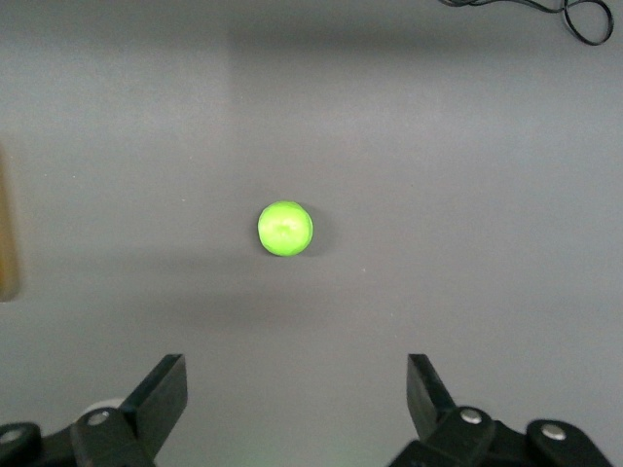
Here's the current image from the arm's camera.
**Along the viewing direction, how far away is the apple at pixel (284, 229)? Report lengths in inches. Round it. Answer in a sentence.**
The z-distance from the camera to the apple at pixel (284, 229) is 20 in.

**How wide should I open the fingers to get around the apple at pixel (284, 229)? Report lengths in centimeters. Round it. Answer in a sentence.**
From the image, the width of the apple at pixel (284, 229) is estimated at 8 cm.

